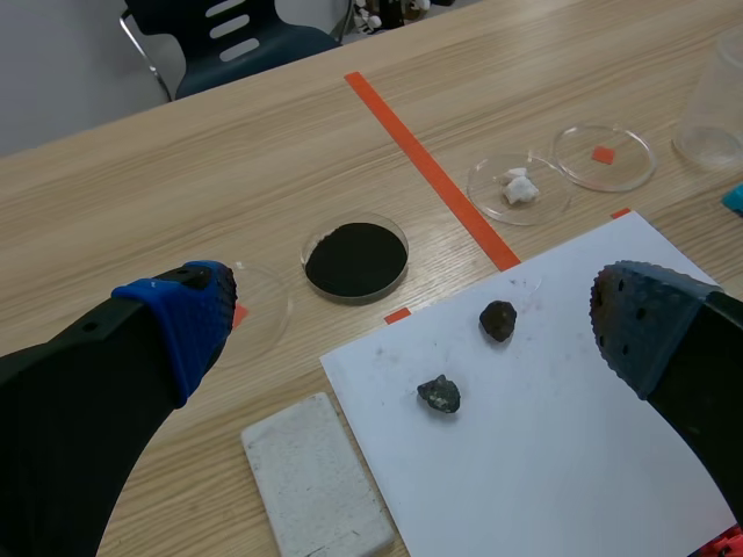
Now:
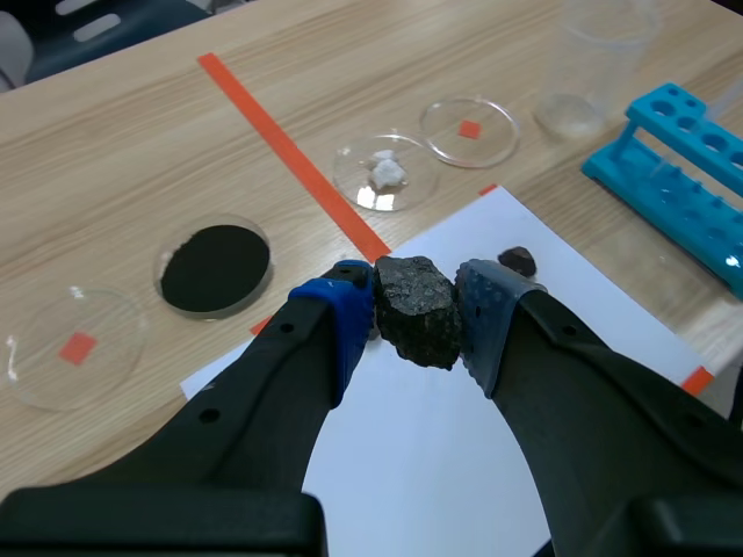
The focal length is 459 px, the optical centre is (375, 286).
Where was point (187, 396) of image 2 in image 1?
[325, 369]
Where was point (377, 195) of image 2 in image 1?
[509, 209]
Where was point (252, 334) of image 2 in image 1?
[386, 323]
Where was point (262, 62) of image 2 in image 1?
[403, 81]
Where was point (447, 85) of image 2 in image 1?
[581, 112]
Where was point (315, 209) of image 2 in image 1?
[448, 216]
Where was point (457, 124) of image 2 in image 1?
[591, 149]
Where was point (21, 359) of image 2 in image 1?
hidden
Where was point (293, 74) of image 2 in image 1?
[431, 94]
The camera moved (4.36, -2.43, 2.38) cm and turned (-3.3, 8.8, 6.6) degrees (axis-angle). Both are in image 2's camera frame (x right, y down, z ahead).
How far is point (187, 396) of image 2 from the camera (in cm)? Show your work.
Match in image 1: (325, 369)
Lens distortion: small
With the camera's turn undone = (325, 369) rotated by (3.3, -8.8, -6.6) degrees = (261, 353)
Parallax in x = 261 - 187 = 74 px
Pixels from centre = 261 - 375 = -114 px
Depth = (focal length × move right - pixels from centre × move ahead) / parallax = (459 × 4.36 - (-114) × 2.38) / 74 = (2001.24 - (-271.32)) / 74 = 2272.56 / 74 = 30.7 cm
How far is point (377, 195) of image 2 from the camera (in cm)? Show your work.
Match in image 1: (509, 209)
Lens distortion: small
With the camera's turn undone = (509, 209) rotated by (3.3, -8.8, -6.6) degrees = (426, 174)
Parallax in x = 426 - 377 = 49 px
Pixels from centre = 426 - 375 = 51 px
Depth = (focal length × move right - pixels from centre × move ahead) / parallax = (459 × 4.36 - 51 × 2.38) / 49 = (2001.24 - 121.38) / 49 = 1879.86 / 49 = 38.4 cm
